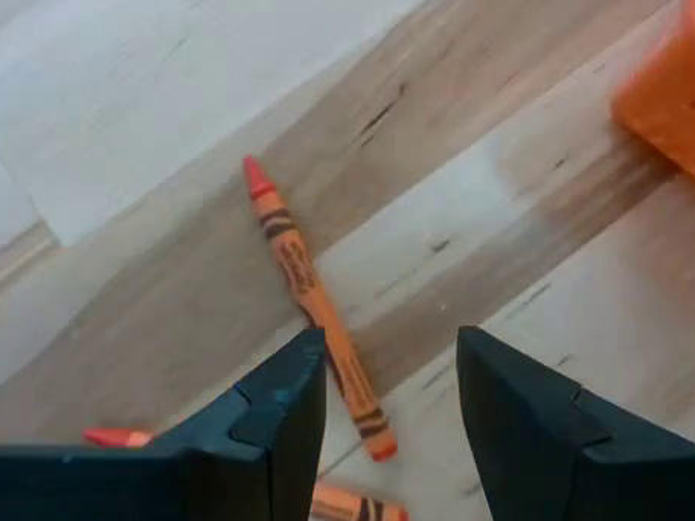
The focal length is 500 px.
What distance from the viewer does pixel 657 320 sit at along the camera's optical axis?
0.145 metres

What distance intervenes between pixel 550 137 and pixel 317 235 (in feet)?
0.246

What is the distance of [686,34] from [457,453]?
11.6cm

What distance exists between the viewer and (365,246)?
0.143m

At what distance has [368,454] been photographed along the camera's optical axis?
141mm

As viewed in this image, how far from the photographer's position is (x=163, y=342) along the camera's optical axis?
0.140 meters

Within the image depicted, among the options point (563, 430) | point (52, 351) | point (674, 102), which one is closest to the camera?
point (563, 430)

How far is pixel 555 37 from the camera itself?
14.7 cm

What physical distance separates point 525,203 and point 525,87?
0.035m

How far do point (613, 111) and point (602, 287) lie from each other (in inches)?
2.07

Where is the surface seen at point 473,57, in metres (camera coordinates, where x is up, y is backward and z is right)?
(0.060, -0.146, 0.037)

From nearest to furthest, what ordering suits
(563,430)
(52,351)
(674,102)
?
(563,430)
(674,102)
(52,351)

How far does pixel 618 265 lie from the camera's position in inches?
5.71

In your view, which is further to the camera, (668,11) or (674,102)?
(668,11)

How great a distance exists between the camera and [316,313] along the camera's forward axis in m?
0.139

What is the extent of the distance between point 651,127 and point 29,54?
0.578ft

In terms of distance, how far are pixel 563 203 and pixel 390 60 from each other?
0.217 feet

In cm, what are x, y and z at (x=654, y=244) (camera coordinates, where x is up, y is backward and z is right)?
(0.5, -14.6, 9.2)

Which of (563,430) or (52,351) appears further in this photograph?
(52,351)

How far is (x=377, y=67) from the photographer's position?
0.145m

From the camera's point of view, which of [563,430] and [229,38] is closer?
[563,430]

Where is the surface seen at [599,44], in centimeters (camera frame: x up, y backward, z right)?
(6.5, -14.8, 7.6)

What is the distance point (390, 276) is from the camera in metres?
0.143
